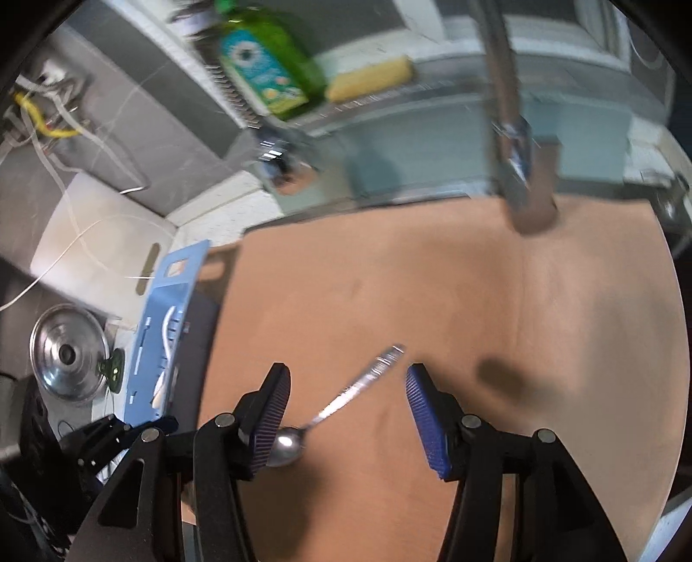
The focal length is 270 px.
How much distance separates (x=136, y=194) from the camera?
1.531 feet

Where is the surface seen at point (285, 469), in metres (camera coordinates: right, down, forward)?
(-0.058, 0.154, 0.204)

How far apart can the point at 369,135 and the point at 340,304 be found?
175 mm

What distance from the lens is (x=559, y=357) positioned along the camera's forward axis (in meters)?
0.14

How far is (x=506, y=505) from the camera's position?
0.393ft

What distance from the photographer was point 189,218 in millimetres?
553

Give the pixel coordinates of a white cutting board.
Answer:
(100,242)

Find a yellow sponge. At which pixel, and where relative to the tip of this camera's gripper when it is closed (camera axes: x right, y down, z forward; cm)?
(372, 78), offset (3.1, -33.1, 13.4)

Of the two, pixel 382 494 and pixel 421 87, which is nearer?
pixel 382 494

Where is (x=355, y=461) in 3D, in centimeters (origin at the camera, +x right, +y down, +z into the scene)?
(0.5, 12.6, 18.2)

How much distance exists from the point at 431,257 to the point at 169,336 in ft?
1.37

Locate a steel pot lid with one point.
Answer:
(69, 355)

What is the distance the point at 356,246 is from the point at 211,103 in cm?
43.1

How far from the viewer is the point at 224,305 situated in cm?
32.6

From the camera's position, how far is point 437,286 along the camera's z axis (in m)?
0.20

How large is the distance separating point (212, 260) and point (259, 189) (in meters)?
0.16

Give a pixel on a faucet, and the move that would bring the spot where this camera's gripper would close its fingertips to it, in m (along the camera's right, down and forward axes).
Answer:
[515, 143], offset (0.124, -0.155, 0.017)

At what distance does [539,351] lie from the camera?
152 mm

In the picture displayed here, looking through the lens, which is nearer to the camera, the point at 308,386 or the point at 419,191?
the point at 308,386

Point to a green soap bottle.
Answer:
(268, 65)

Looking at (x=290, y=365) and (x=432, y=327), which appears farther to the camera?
(x=290, y=365)

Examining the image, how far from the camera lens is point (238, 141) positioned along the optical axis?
0.41 meters
